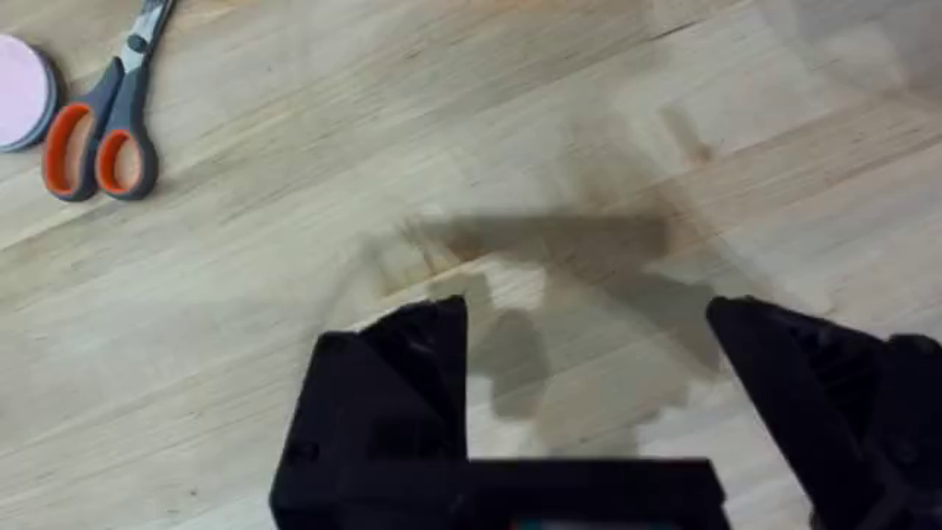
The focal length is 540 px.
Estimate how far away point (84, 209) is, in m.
0.383
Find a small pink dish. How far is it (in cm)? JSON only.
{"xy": [22, 90], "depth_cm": 37.3}
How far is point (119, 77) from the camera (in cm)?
37.3
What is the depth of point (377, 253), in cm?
36.8
